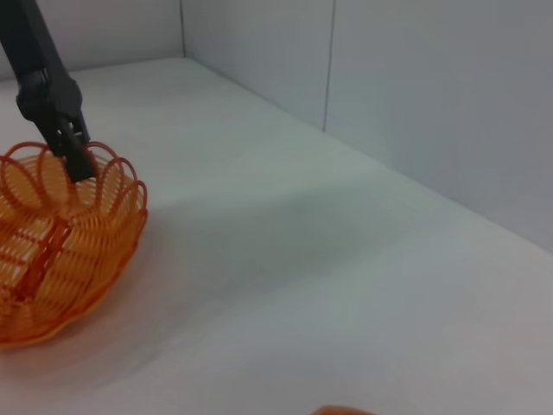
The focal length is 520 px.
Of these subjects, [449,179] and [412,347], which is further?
[449,179]

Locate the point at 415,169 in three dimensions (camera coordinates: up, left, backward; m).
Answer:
(0.040, -0.136, -0.536)

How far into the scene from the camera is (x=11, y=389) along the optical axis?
30.8cm

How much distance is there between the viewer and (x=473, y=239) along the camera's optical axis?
0.452 meters

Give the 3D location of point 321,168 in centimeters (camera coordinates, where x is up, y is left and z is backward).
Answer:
(4.4, -4.3, -56.1)

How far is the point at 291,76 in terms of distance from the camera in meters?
0.663

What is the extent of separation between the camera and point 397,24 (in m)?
0.492

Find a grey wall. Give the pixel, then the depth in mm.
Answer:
[415, 78], 496 mm

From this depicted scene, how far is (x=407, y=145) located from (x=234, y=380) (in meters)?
0.315

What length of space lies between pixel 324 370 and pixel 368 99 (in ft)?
1.066

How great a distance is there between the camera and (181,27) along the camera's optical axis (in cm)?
87.7

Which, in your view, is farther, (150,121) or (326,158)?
(150,121)

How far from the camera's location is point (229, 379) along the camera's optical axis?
0.317 meters

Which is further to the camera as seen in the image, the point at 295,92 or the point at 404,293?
the point at 295,92

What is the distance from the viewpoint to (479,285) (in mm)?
399

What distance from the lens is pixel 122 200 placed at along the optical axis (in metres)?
0.426

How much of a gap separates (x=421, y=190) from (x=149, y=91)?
0.431m

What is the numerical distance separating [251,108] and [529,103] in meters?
0.381
